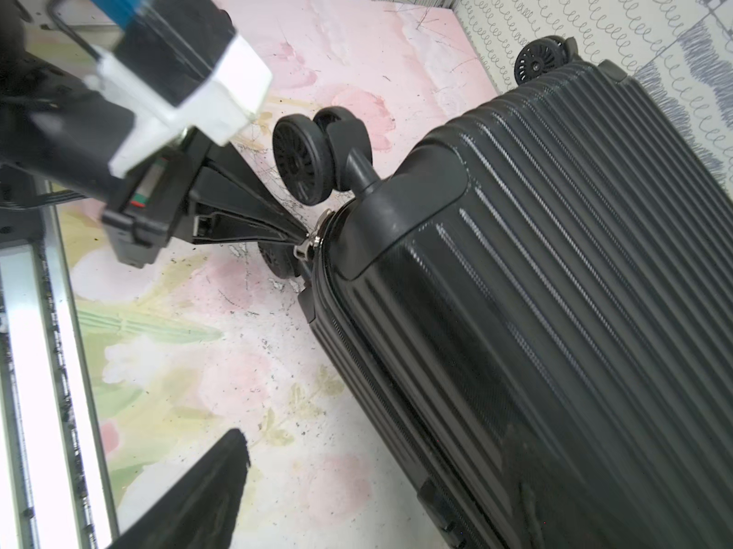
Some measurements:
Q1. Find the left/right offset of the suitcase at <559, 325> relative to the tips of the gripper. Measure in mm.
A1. Maybe 99 mm to the right.

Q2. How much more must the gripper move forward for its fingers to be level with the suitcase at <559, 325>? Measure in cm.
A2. I'd say 7.1 cm.

